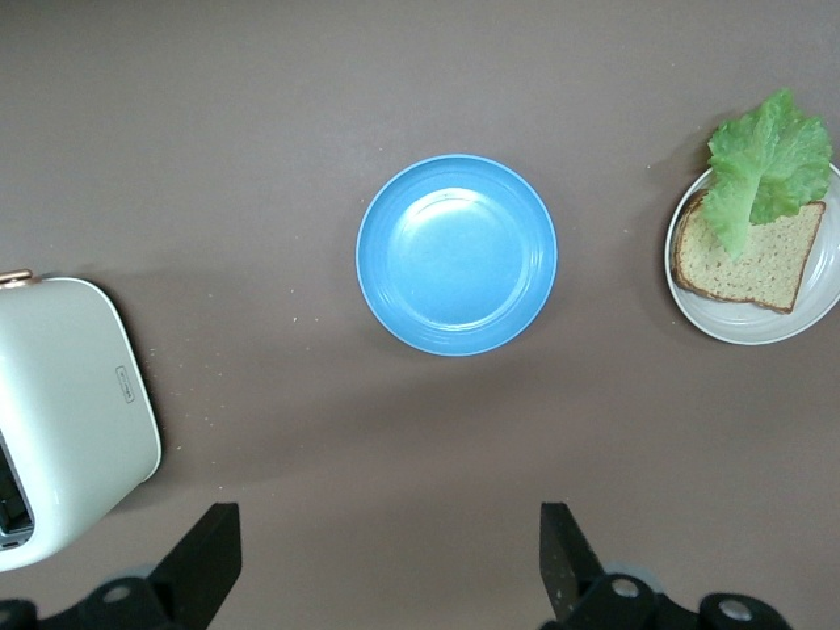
Please provide the x, y, z coordinates, in cm, of the toaster in a frame centered at the closed fingertips of the gripper and aligned with the camera (x right, y down, z forward). (-28.2, 3.9, 26.4)
